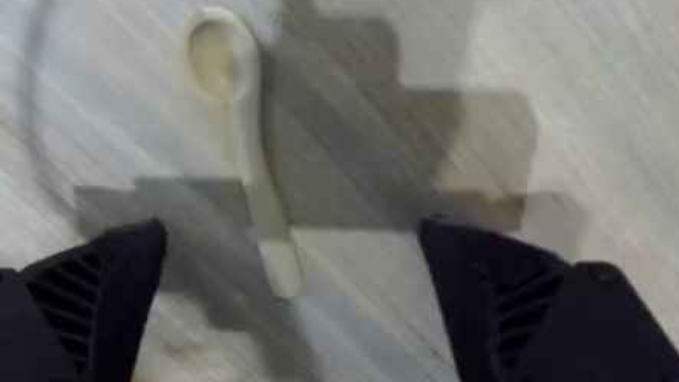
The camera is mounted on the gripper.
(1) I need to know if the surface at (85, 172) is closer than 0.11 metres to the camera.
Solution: no
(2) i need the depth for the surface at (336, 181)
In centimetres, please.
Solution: 19.8 centimetres
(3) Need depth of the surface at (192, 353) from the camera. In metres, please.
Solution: 0.235 metres
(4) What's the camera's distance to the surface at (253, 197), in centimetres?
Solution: 19.6 centimetres
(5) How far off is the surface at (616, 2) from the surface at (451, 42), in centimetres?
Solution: 4.7 centimetres
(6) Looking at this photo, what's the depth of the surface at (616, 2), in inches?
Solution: 6.7 inches
